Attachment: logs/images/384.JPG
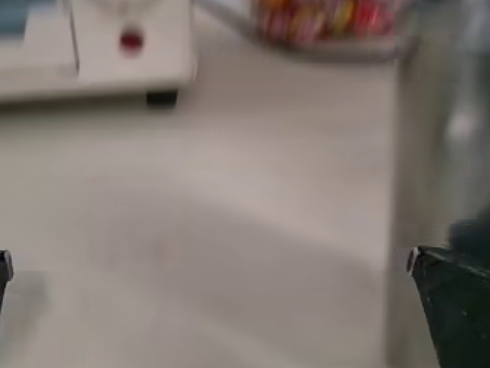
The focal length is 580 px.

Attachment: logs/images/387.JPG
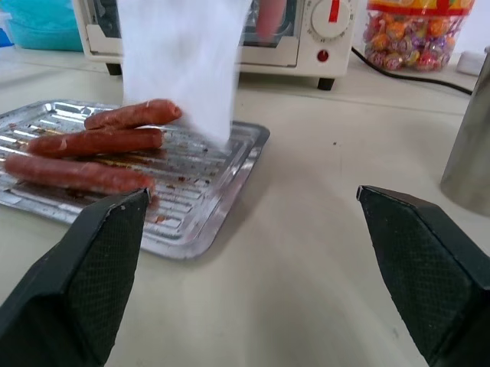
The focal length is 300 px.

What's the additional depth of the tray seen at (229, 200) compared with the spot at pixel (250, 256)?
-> 2.8 cm.
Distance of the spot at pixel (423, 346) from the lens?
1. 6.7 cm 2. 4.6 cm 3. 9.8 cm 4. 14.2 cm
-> 1. 6.7 cm
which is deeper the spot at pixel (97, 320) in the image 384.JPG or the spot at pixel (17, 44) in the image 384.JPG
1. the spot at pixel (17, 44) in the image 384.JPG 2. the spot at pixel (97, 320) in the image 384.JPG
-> 1. the spot at pixel (17, 44) in the image 384.JPG
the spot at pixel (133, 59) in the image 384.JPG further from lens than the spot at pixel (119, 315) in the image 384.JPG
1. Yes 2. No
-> 1. Yes
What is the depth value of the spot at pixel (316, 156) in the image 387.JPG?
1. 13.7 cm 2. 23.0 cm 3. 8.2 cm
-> 2. 23.0 cm
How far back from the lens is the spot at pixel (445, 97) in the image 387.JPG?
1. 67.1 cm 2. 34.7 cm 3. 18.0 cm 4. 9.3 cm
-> 2. 34.7 cm
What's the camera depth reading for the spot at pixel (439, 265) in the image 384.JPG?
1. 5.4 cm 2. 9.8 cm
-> 2. 9.8 cm
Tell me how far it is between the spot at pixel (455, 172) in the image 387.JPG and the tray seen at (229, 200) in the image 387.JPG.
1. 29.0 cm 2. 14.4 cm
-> 2. 14.4 cm
